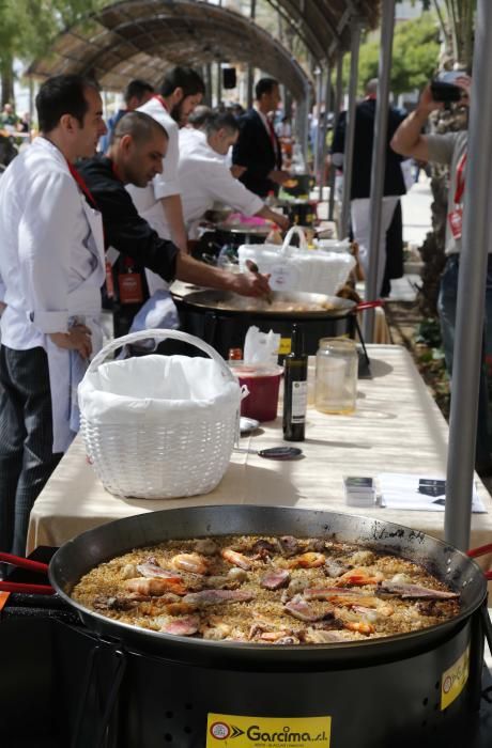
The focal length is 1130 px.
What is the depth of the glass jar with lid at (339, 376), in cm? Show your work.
Opposite edges: (338, 337), (334, 415)
Actual size ≈ 24.9 cm
Size in the image = √((338 - 334)² + (415 - 337)²) = 78 px
Depth = focal length × actual size / size in the image = 1130 × 24.9 / 78 = 360.7 cm
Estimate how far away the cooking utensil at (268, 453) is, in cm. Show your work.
Opposite edges: (235, 451), (302, 451)
Actual size ≈ 18.6 cm
Size in the image = 302 - 235 = 67 px
Depth = focal length × actual size / size in the image = 1130 × 18.6 / 67 = 313.7 cm
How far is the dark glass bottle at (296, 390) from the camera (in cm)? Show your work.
Opposite edges: (296, 324), (294, 442)
Actual size ≈ 34.0 cm
Size in the image = √((296 - 294)² + (442 - 324)²) = 118 px
Depth = focal length × actual size / size in the image = 1130 × 34.0 / 118 = 325.6 cm
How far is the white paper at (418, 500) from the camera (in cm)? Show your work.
Opposite edges: (376, 492), (481, 497)
Actual size ≈ 26.3 cm
Size in the image = √((481 - 376)² + (497 - 492)²) = 105 px
Depth = focal length × actual size / size in the image = 1130 × 26.3 / 105 = 283.0 cm
